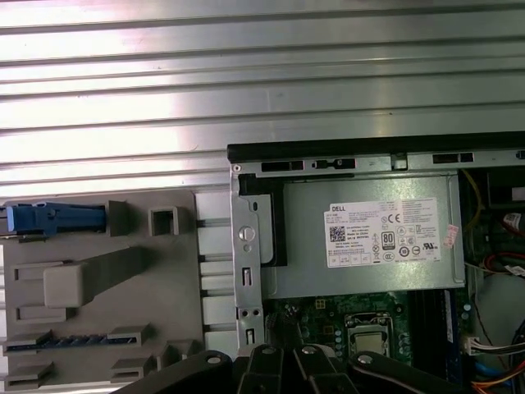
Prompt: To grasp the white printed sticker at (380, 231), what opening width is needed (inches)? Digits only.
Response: 1.6

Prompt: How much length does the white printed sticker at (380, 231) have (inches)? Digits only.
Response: 3.0

